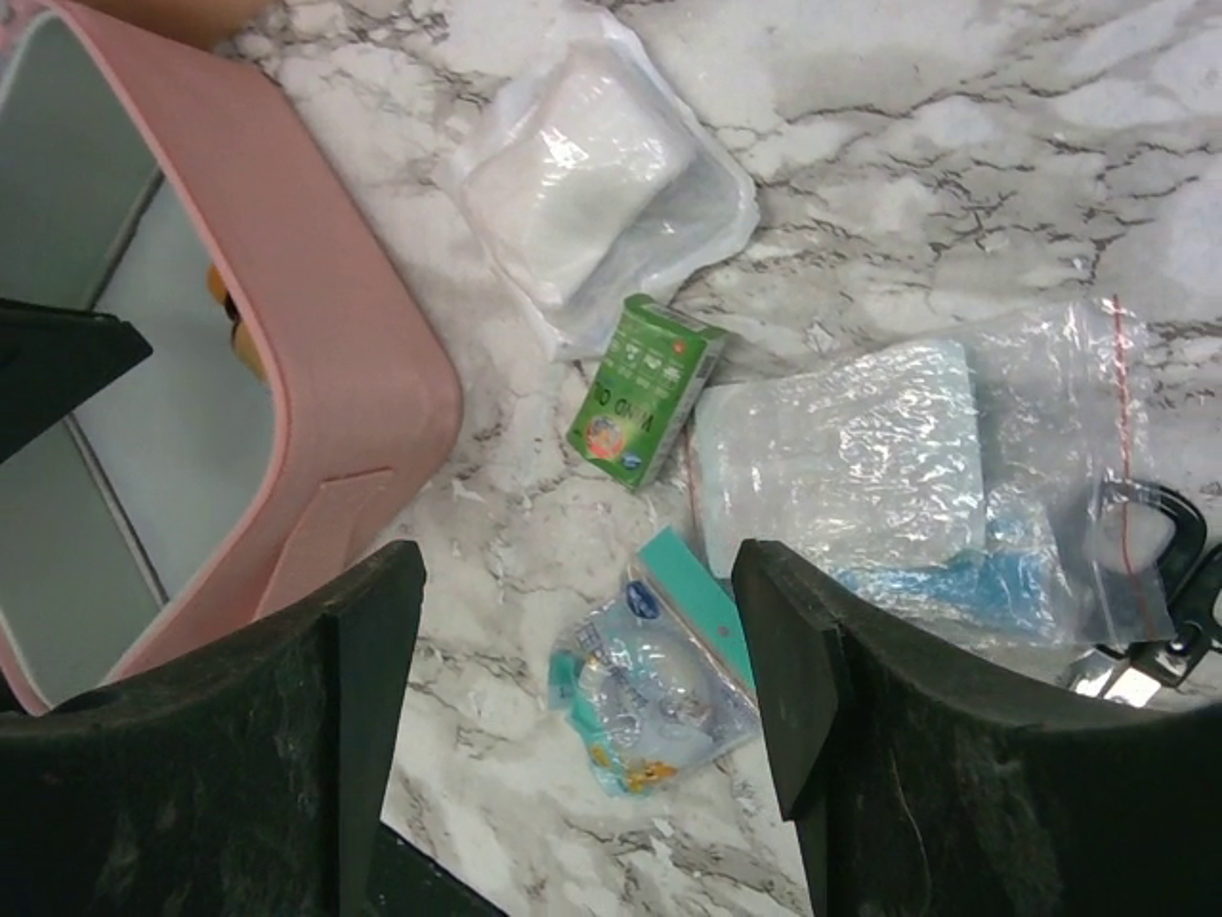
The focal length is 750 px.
Would a 4cm slot accommodate the crinkled plastic bag at pixel (596, 191) widthwise? Format: JSON
Answer:
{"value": false}
Would a 8cm slot accommodate the small green box at pixel (659, 362) widthwise? Format: JSON
Answer:
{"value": true}
I need the length of the small green box at pixel (659, 362). In cm, please. Format: JSON
Answer:
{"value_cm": 5.7}
